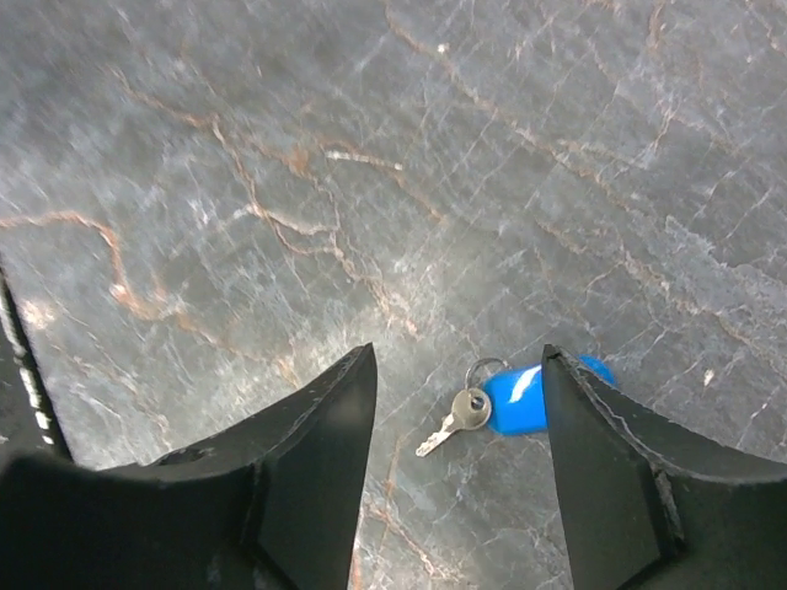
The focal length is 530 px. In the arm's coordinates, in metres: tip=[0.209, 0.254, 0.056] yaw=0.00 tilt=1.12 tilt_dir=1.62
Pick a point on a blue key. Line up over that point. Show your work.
Blue key: pixel (514, 386)
Going straight down, the gripper lands at: (473, 372)
Gap right in the image ≈ 0.016 m
Gap up in the image ≈ -0.006 m
Image right, in the arm's axes = (cos(yaw), sin(yaw)) = (cos(0.00), sin(0.00)) = (1.000, 0.000)
Image up, in the arm's axes = (-sin(yaw), cos(yaw)) = (0.000, 1.000)
Move = gap right × image right + gap up × image up = 0.016 × (1.000, 0.000) + (-0.006) × (0.000, 1.000) = (0.016, -0.006) m
Target = tip + move = (0.209, 0.254) + (0.016, -0.006) = (0.225, 0.248) m
Length of the move = √(0.016² + (-0.006)²) = 0.017 m
Lined up to begin with (within 0.02 m)? 0.017 < 0.02, so yes
